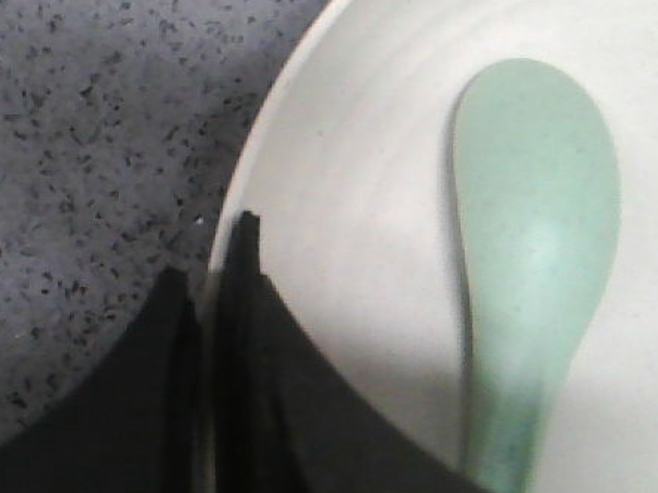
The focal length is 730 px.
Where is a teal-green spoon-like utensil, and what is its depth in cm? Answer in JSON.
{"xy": [535, 155], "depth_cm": 15.6}
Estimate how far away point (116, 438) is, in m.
0.071
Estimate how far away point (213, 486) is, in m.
0.111
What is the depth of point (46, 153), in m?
0.155
